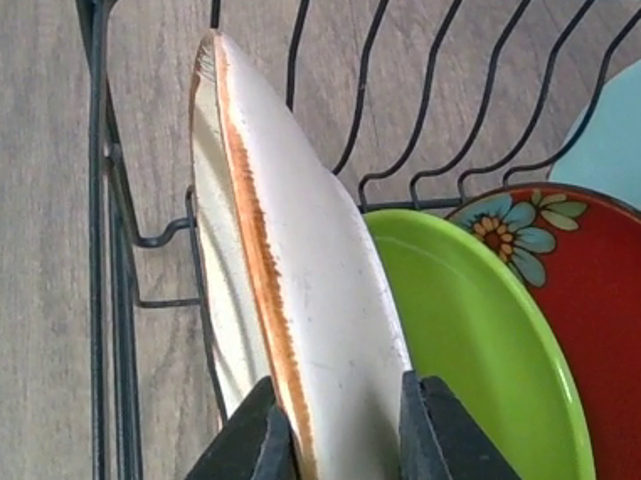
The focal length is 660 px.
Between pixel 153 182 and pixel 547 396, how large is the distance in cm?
20.9

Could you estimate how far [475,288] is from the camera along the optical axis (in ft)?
0.635

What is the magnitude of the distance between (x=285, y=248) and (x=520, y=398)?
4.65 inches

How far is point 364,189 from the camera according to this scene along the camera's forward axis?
33.8 cm

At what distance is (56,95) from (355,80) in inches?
6.22

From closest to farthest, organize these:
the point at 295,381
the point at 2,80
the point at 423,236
the point at 295,381 < the point at 423,236 < the point at 2,80

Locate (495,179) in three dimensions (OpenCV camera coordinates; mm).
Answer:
(97, -34, 360)

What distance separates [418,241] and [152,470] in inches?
5.59

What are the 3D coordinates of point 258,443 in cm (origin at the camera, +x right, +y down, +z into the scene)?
(-0.7, 2.2, 7.4)

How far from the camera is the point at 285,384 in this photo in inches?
3.14

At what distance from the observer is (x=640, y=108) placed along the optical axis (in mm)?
246

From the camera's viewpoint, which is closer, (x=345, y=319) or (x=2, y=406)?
(x=345, y=319)

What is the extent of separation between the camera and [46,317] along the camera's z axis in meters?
0.279

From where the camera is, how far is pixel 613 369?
21.5 centimetres

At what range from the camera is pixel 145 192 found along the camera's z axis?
311mm

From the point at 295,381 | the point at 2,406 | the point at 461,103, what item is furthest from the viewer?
the point at 461,103

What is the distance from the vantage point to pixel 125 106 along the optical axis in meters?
0.325

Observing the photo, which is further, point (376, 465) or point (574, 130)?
point (574, 130)

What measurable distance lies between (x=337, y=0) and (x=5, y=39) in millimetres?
185

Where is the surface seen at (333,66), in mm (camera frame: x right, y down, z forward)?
(8, -98, 365)

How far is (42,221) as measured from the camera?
0.965 feet

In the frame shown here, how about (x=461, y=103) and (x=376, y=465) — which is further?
(x=461, y=103)

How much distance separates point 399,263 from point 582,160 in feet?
0.370
